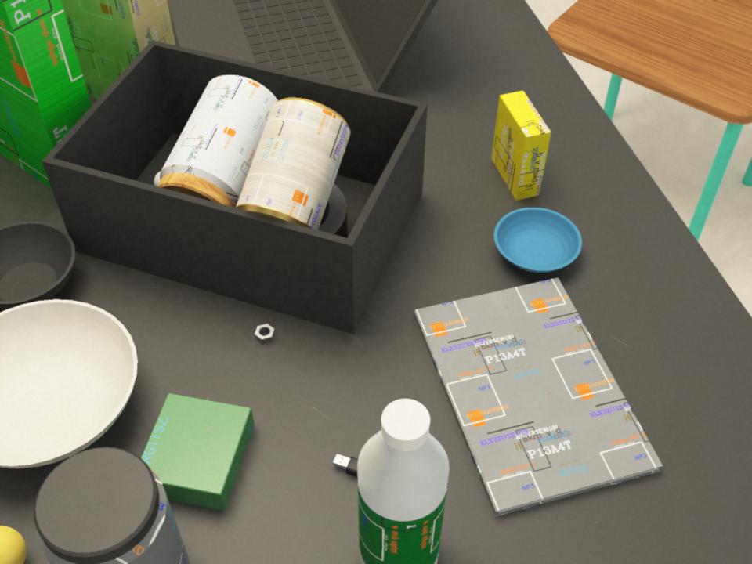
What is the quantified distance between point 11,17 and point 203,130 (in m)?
0.187

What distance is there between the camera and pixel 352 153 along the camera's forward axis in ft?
3.119

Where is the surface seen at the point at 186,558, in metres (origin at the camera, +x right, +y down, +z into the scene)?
(-0.141, 0.207, 0.682)

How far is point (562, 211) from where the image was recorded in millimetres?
952

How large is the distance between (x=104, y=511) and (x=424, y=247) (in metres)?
0.439

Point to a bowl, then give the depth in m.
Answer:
(33, 262), 0.897 m

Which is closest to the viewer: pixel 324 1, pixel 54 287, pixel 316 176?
pixel 316 176

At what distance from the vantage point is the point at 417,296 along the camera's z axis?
876mm

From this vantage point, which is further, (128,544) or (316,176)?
(316,176)

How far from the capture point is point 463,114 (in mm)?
1055

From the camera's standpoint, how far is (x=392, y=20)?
104.9 centimetres

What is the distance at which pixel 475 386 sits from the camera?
0.796 metres

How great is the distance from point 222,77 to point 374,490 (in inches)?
17.91

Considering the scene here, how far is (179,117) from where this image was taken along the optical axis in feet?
3.293

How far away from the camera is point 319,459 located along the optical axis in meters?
0.759

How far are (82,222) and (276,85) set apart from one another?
9.18 inches

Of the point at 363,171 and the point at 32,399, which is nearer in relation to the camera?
the point at 32,399

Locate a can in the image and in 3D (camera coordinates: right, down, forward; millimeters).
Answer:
(295, 163), at (-68, -101, 776)

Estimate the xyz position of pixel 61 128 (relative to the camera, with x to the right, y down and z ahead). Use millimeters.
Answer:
(-308, -150, 894)
